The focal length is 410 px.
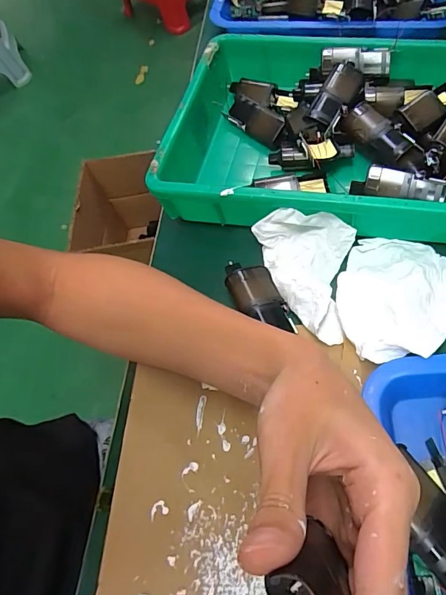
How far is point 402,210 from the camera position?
0.307 meters

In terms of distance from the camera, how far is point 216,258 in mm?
437

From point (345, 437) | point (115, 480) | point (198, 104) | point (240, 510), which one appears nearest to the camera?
point (345, 437)

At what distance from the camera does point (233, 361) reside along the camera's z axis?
0.261 m

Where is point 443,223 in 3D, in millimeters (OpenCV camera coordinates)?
(185, -62, 309)

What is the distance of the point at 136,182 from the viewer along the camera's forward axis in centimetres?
126.5

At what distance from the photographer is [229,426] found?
12.68 inches

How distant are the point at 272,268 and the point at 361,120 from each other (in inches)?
7.24

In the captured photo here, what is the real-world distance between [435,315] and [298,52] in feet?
1.137

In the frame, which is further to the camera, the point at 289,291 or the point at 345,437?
the point at 289,291

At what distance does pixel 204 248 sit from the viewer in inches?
17.10

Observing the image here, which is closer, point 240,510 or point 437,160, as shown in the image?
point 240,510

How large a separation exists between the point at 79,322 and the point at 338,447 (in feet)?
0.776

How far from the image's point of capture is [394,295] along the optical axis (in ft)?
1.007

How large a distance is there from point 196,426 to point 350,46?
0.421 metres

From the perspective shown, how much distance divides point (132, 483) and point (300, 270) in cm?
20.2

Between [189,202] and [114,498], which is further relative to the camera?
[189,202]

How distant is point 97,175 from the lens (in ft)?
4.147

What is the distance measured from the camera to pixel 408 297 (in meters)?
0.304

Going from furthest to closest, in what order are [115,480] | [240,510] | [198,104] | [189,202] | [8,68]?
[8,68] → [198,104] → [189,202] → [115,480] → [240,510]

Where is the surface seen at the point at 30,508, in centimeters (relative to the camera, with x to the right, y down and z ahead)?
(-14.7, 16.8, 38.3)

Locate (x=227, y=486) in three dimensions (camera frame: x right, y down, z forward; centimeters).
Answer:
(0.7, 13.3, 30.4)

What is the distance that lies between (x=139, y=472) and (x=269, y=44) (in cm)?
45.5
